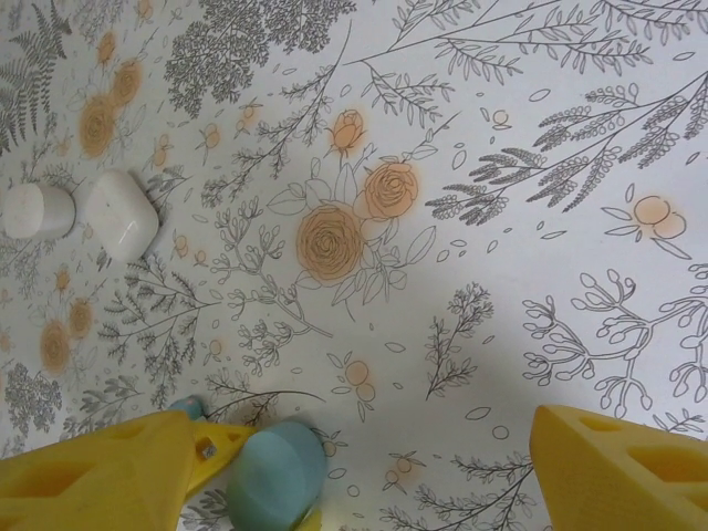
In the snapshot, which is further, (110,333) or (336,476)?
(110,333)

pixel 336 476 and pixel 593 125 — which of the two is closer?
pixel 593 125

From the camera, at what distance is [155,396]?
0.909 ft

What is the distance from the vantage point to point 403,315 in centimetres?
19.8

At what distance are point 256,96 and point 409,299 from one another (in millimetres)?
144

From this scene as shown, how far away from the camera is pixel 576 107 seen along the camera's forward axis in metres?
0.17

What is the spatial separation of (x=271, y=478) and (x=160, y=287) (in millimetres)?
145

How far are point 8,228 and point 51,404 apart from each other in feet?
0.46

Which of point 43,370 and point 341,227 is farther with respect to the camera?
point 43,370

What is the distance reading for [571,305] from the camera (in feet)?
0.54

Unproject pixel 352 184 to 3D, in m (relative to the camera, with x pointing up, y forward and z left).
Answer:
(0.040, 0.212, 0.002)

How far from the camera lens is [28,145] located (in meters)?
0.36

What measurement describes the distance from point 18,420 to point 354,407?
324 millimetres

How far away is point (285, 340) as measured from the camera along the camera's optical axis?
0.23 meters

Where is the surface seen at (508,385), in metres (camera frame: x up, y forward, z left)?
(-0.049, 0.176, -0.062)

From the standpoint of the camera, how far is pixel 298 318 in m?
0.23

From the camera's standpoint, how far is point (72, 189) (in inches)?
12.88
